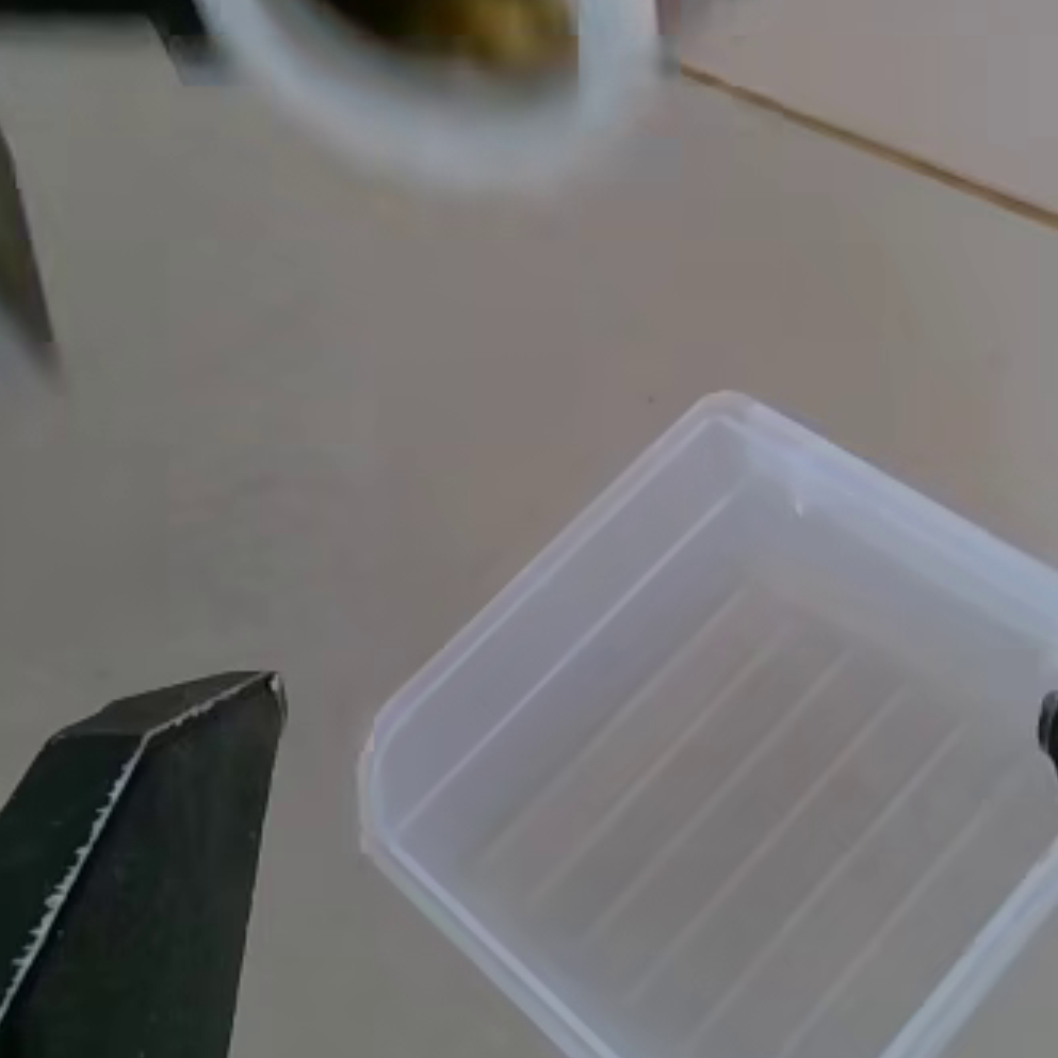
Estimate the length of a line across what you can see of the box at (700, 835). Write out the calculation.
True size ≈ 11.4 cm
Edges: (549, 1034), (946, 513)
Size in pixels = √((946 - 549)² + (1034 - 513)²) = 655 px
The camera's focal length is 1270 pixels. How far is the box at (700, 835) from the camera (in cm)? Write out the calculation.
Distance from the camera = focal length × true size / size in pixels = 1270 × 11.4 / 655 = 22.1 cm
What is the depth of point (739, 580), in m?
0.26
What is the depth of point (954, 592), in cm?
24.2
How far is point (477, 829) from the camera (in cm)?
24.6
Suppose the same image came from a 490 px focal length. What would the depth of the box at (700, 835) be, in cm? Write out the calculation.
Distance from the camera = focal length × true size / size in pixels = 490 × 11.4 / 655 = 8.5 cm
